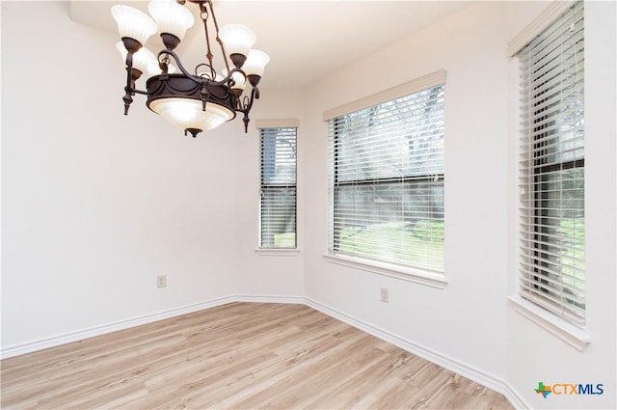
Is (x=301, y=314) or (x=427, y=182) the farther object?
(x=301, y=314)

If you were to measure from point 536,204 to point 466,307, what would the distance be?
820mm

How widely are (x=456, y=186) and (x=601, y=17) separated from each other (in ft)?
3.63

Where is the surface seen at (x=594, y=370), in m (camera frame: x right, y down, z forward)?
(1.18, 0.68, 1.21)

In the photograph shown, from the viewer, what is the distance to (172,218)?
3029 millimetres

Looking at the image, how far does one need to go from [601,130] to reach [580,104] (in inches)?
9.9

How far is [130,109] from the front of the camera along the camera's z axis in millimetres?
2781

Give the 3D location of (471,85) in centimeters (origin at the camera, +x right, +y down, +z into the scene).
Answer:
(111, -81, 200)

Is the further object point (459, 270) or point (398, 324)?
point (398, 324)

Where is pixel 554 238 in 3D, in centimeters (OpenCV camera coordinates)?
(131, 18, 156)

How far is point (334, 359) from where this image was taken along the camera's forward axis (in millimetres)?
2240

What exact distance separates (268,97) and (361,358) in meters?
2.90

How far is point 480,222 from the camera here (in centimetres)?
195

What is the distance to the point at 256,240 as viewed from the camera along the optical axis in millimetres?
3531

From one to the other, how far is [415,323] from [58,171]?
313cm

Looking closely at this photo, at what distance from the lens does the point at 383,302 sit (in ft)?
8.55

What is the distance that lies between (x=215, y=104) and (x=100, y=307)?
2.35m

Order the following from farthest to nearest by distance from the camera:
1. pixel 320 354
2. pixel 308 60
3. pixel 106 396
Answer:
pixel 308 60 → pixel 320 354 → pixel 106 396

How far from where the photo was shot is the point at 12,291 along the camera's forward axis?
221 centimetres

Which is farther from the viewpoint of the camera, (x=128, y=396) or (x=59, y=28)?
(x=59, y=28)

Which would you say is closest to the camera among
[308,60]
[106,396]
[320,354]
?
[106,396]

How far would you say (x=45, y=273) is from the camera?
2.34 metres

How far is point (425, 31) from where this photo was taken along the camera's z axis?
2287 millimetres
